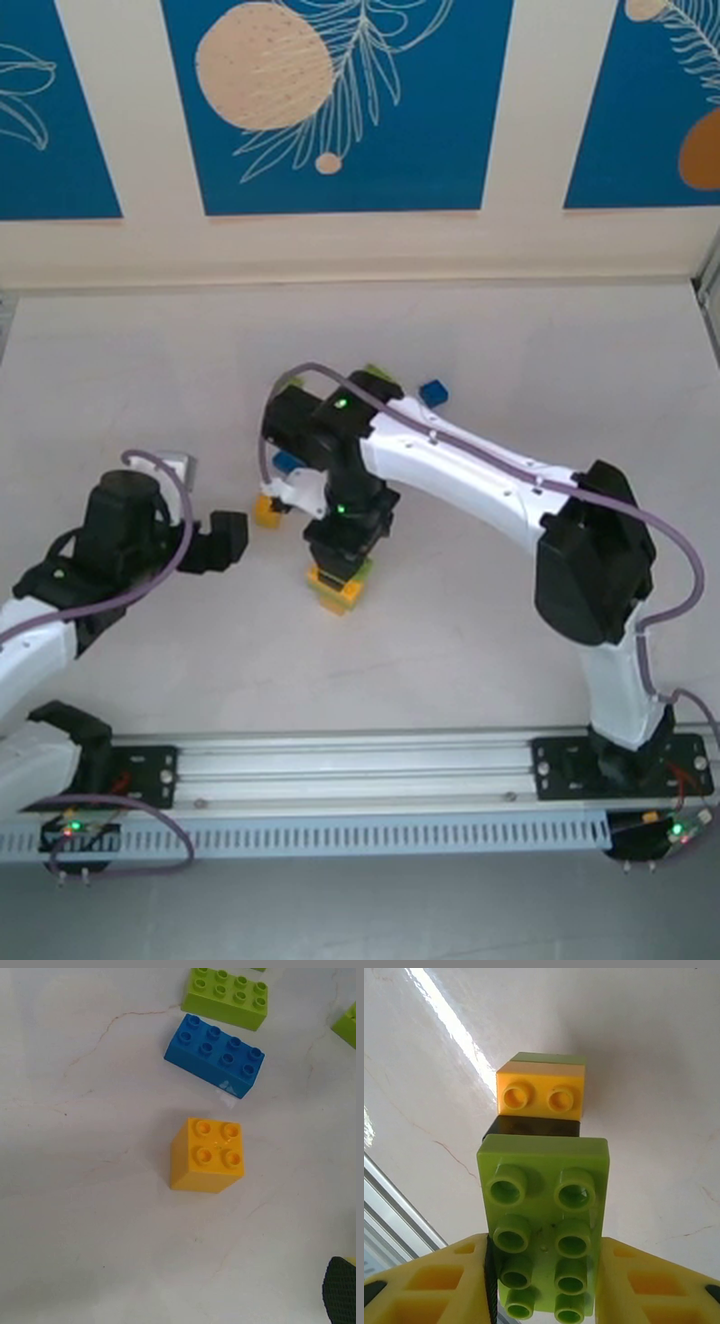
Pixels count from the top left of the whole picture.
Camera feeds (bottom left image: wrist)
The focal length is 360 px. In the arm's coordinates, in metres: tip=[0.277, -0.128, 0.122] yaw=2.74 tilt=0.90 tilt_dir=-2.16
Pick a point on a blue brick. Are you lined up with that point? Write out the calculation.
Blue brick: pixel (216, 1055)
Spot straight below the gripper: (112, 1291)
Offset right in the image: about 0.063 m
Offset up in the image: about 0.149 m
Image right, in the arm's axes = (cos(yaw), sin(yaw)) = (cos(2.74), sin(2.74)) = (-0.920, 0.391)
Image up, in the arm's axes = (-sin(yaw), cos(yaw)) = (-0.391, -0.920)
Move = offset right * image right + offset up * image up = 0.063 * (-0.920, 0.391) + 0.149 * (-0.391, -0.920) = (-0.116, -0.112) m
New position = tip + move = (0.277, -0.128) + (-0.116, -0.112) = (0.161, -0.240) m
Distance to move = sqrt((-0.116)^2 + (-0.112)^2) = 0.161 m
Lined up (within 0.02 m)? 0.161 >= 0.02, so no
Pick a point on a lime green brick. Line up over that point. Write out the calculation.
Lime green brick: pixel (226, 996)
Spot straight below the gripper: (112, 1291)
Offset right in the image: about 0.075 m
Offset up in the image: about 0.205 m
Image right, in the arm's axes = (cos(yaw), sin(yaw)) = (cos(2.74), sin(2.74)) = (-0.920, 0.391)
Image up, in the arm's axes = (-sin(yaw), cos(yaw)) = (-0.391, -0.920)
Move = offset right * image right + offset up * image up = 0.075 * (-0.920, 0.391) + 0.205 * (-0.391, -0.920) = (-0.149, -0.159) m
New position = tip + move = (0.277, -0.128) + (-0.149, -0.159) = (0.128, -0.287) m
Distance to move = sqrt((-0.149)^2 + (-0.159)^2) = 0.218 m
Already lined up (within 0.02 m)? 0.218 >= 0.02, so no
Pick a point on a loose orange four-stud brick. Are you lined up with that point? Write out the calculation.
Loose orange four-stud brick: pixel (207, 1155)
Spot straight below the gripper: (112, 1291)
Offset right in the image: about 0.044 m
Offset up in the image: about 0.066 m
Image right, in the arm's axes = (cos(yaw), sin(yaw)) = (cos(2.74), sin(2.74)) = (-0.920, 0.391)
Image up, in the arm's axes = (-sin(yaw), cos(yaw)) = (-0.391, -0.920)
Move = offset right * image right + offset up * image up = 0.044 * (-0.920, 0.391) + 0.066 * (-0.391, -0.920) = (-0.066, -0.044) m
New position = tip + move = (0.277, -0.128) + (-0.066, -0.044) = (0.211, -0.172) m
Distance to move = sqrt((-0.066)^2 + (-0.044)^2) = 0.079 m
Lined up (within 0.02 m)? 0.079 >= 0.02, so no
